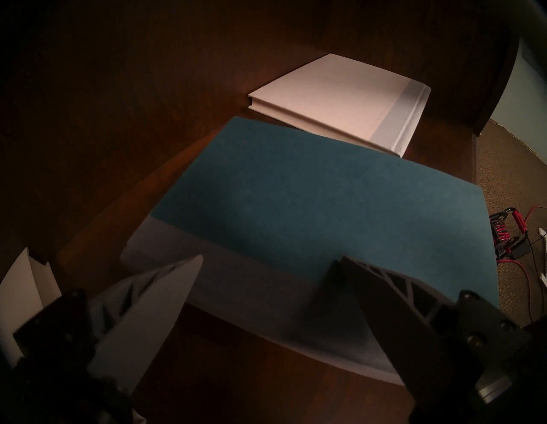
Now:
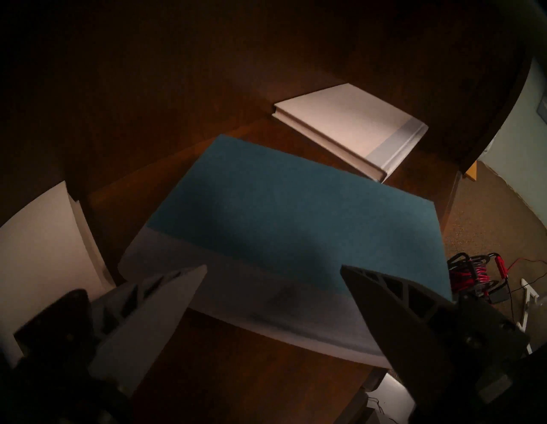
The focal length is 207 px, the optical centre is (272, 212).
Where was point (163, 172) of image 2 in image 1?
[129, 209]
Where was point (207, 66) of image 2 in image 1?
[150, 70]
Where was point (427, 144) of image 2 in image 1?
[432, 107]
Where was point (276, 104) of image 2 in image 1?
[251, 94]
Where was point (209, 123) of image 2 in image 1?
[171, 137]
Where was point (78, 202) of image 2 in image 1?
[47, 264]
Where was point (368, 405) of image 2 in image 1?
hidden
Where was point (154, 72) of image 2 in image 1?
[83, 97]
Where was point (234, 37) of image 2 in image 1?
[175, 27]
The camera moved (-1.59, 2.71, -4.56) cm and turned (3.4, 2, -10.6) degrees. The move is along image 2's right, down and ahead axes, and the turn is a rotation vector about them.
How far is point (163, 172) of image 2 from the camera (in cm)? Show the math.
In image 1: (129, 209)
Lens distortion: too large to triangulate
Estimated depth ≈ 21.8 cm
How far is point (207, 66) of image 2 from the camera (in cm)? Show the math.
In image 1: (150, 70)
Lens distortion: too large to triangulate
Estimated depth ≈ 19.7 cm
